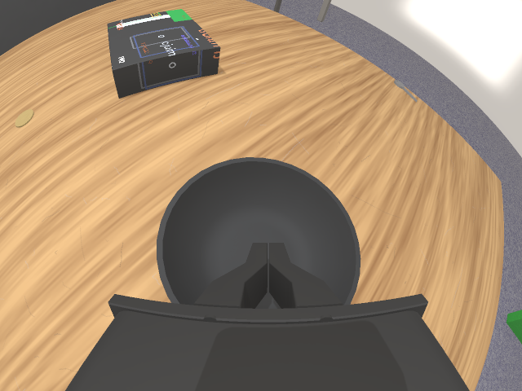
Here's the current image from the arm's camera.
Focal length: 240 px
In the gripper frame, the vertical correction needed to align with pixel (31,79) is 15.6 centimeters up.
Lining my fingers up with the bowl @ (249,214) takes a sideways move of 1.2 centimeters to the left.
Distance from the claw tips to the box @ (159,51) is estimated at 19.6 centimeters.
